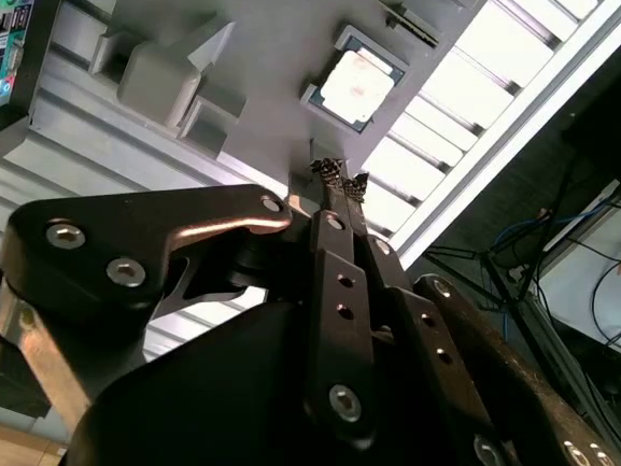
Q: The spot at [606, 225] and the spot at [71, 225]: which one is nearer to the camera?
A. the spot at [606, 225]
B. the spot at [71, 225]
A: B.
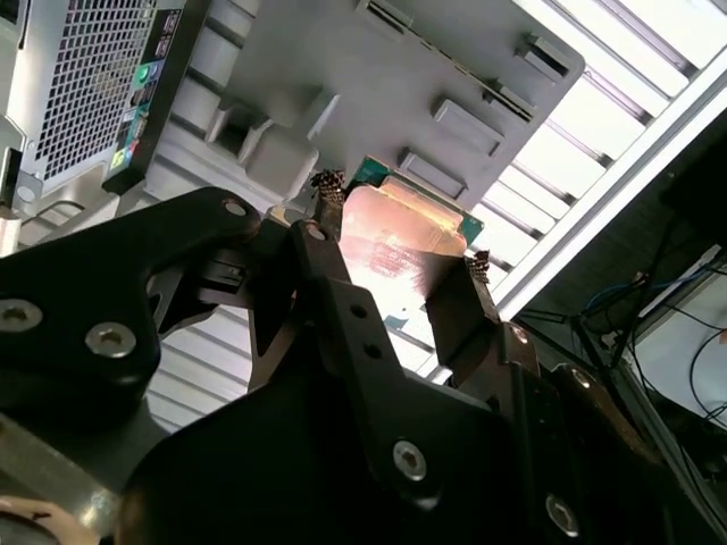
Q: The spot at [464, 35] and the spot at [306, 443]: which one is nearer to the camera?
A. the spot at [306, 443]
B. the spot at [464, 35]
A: A.
